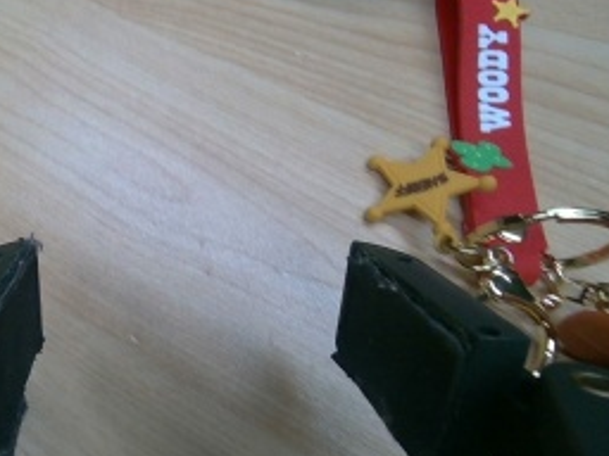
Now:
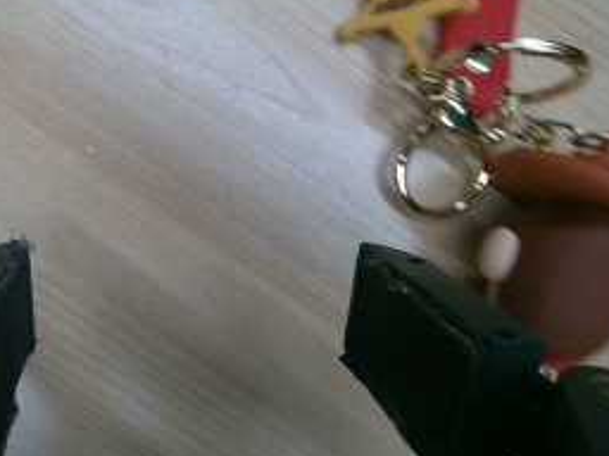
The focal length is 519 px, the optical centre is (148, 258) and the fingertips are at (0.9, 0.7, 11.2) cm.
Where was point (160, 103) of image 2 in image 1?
[201, 289]
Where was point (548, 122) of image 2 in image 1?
[603, 284]
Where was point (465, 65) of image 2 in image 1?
[499, 236]
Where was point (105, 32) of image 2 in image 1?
[144, 227]
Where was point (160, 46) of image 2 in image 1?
[197, 237]
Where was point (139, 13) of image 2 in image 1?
[174, 209]
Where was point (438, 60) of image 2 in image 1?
[473, 233]
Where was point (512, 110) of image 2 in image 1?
[560, 275]
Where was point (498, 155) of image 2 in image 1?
[559, 320]
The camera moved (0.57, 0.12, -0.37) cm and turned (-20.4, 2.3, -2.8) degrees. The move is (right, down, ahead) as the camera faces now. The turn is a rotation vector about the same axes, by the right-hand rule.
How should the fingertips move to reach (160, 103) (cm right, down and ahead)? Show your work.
Same point in image 1: (201, 289)
Lens distortion: small
Without the rotation = (201, 289) rotated by (20.4, -2.3, 2.8) degrees = (185, 102)
Parallax in x = 185 − 160 = 25 px
Pixels from centre = 185 − 148 = 37 px
Depth = (focal length × move right − pixels from centre × move ahead) / parallax = (519 × 0.57 − 37 × (-0.37)) / 25 = (295.83 − (-13.69)) / 25 = 309.52 / 25 = 12.4 cm
Right of the camera = (x − centre x) × depth / focal length = (160 − 148) × 12.4 / 519 = 0.3 cm
Down from the camera = (y − centre y) × depth / focal length = (103 − 258) × 12.4 / 519 = -3.7 cm
From the fingertips = (right, down, depth) − fingertips = (0.3, -3.7, 12.4) − (0.9, 0.7, 11.2) = (-0.6, -4.4, 1.2) cm
Would the fingertips close on that exact spot? no
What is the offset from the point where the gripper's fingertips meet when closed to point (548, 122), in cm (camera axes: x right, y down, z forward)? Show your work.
Same point in image 1: (603, 284)
Lens distortion: small
Without the rotation = (603, 284) rotated by (20.4, -2.3, 2.8) degrees = (587, 119)
Parallax in x = 587 − 548 = 39 px
Pixels from centre = 587 − 148 = 439 px
Depth = (focal length × move right − pixels from centre × move ahead) / parallax = (519 × 0.57 − 439 × (-0.37)) / 39 = (295.83 − (-162.43)) / 39 = 458.26 / 39 = 11.8 cm
Right of the camera = (x − centre x) × depth / focal length = (548 − 148) × 11.8 / 519 = 9.1 cm
Down from the camera = (y − centre y) × depth / focal length = (122 − 258) × 11.8 / 519 = -3.1 cm
From the fingertips = (right, down, depth) − fingertips = (9.1, -3.1, 11.8) − (0.9, 0.7, 11.2) = (8.2, -3.8, 0.6) cm
Would the fingertips close on that exact spot? no
